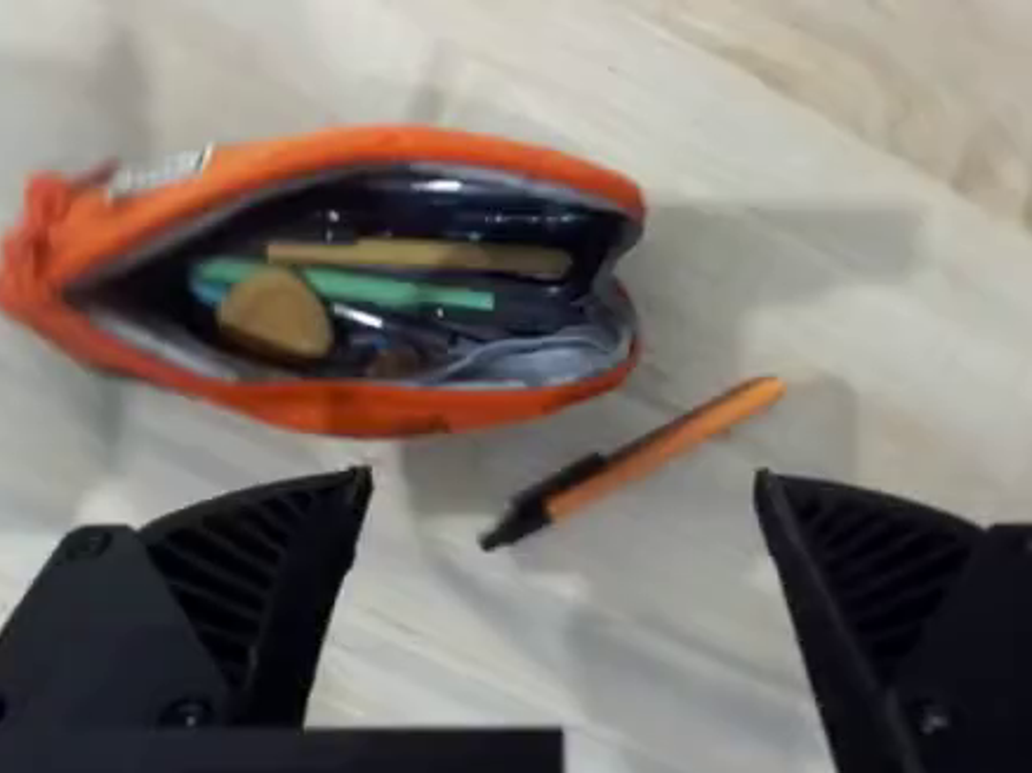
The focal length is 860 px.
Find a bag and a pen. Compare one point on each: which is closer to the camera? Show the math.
Bag: at (451, 234), depth ~ 32.3 cm
Pen: at (597, 474), depth ~ 36.3 cm
Compare the depths: 32.3 < 36.3
Closer: bag
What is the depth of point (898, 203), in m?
0.35
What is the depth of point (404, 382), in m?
0.28
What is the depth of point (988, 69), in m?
0.34
